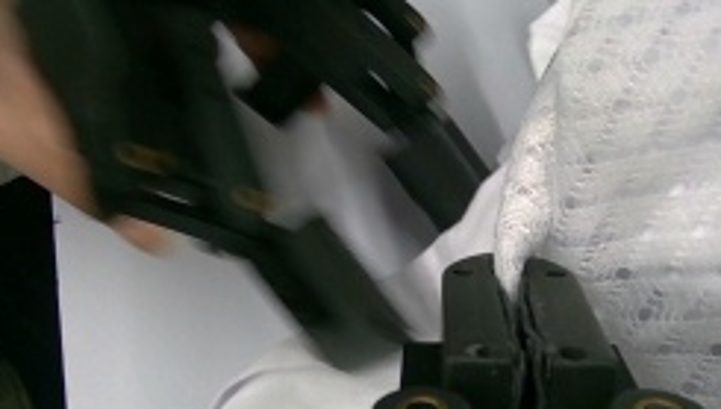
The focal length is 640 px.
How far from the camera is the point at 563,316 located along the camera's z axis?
0.086 meters

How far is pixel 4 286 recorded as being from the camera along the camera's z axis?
0.386 m

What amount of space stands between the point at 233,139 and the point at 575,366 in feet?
0.292

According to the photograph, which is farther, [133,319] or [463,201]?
[133,319]

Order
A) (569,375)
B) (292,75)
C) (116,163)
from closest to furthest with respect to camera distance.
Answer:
(569,375) < (116,163) < (292,75)

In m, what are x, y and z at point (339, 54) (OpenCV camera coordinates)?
(-0.005, -0.039, 0.175)

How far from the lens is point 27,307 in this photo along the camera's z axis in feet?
1.245

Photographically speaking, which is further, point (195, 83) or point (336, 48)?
point (336, 48)

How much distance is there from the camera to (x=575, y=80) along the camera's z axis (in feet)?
0.549

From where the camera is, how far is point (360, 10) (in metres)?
0.184

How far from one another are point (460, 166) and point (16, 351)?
0.989 feet

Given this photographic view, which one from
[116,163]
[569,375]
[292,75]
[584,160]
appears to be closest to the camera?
[569,375]

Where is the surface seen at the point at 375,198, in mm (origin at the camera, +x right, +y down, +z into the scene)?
(6, -2, 218)

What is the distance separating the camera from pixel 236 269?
225mm

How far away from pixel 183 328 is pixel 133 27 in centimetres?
11.5

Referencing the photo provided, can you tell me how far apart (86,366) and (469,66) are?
0.169m

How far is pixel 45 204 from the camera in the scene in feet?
1.344

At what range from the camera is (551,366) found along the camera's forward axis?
0.074 m

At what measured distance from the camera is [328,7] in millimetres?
174

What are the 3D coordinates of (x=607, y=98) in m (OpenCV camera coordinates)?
(0.066, -0.028, 0.165)

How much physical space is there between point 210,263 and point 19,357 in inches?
7.94

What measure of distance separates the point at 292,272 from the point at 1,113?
3.71 inches

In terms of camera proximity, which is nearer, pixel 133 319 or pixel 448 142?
pixel 448 142
